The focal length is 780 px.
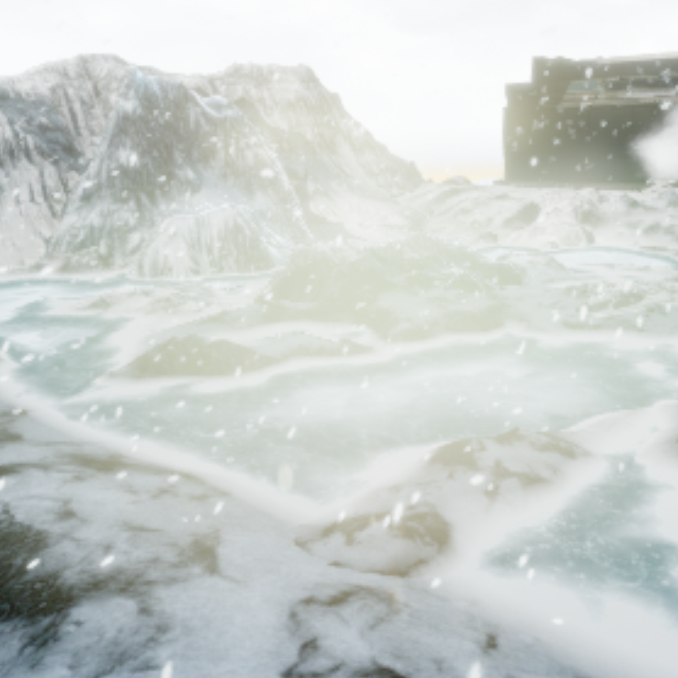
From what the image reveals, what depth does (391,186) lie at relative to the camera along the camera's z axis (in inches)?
1066

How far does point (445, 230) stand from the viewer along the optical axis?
2246 cm

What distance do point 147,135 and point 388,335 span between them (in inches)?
531

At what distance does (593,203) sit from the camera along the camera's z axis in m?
21.1

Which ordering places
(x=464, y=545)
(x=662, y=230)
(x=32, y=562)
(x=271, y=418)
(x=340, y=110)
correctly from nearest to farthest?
(x=32, y=562) → (x=464, y=545) → (x=271, y=418) → (x=662, y=230) → (x=340, y=110)

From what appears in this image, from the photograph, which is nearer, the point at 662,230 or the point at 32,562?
the point at 32,562

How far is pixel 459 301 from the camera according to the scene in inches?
507

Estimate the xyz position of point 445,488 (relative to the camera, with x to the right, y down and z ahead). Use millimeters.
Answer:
(942, 1215, 7177)

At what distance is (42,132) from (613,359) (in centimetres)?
1896

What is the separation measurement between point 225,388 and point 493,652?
6.12 m

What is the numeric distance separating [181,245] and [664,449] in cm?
1260

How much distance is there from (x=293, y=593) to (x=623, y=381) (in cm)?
626

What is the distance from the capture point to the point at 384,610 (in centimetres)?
534

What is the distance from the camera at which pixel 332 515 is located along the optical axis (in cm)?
707

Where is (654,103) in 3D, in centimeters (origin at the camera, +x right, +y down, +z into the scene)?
(1031, -765, 2382)

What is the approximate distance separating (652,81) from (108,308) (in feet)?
78.9

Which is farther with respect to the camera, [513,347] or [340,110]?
[340,110]

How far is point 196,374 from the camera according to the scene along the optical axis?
35.2ft

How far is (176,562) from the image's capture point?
5.80m

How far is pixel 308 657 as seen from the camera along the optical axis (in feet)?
16.0

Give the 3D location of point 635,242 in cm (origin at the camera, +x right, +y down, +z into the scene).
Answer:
(759, -252, 1946)

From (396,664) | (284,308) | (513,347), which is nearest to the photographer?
(396,664)

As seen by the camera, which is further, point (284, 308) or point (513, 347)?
point (284, 308)
